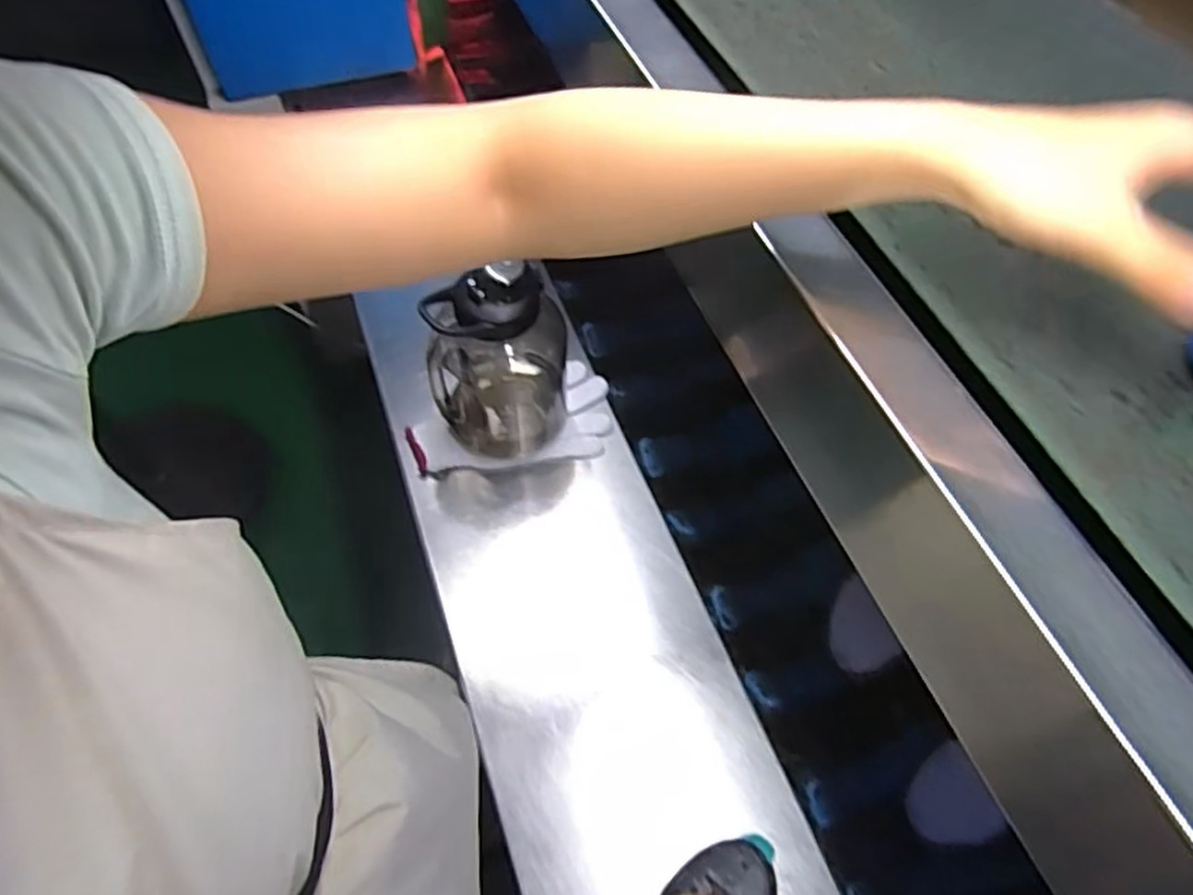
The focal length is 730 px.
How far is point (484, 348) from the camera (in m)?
0.64
